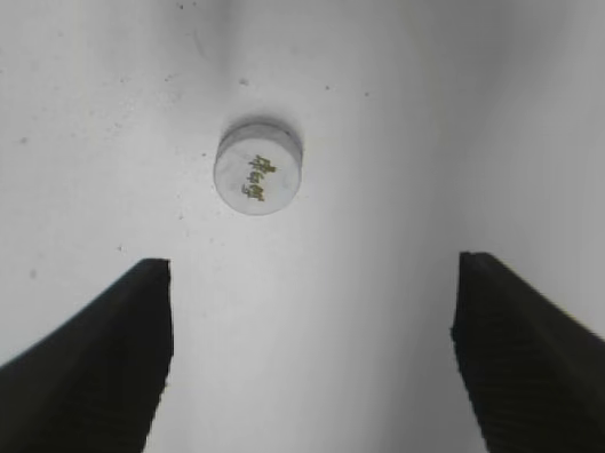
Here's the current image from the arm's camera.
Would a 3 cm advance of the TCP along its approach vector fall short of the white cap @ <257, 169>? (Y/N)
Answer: Y
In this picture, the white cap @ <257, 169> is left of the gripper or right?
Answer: That's left.
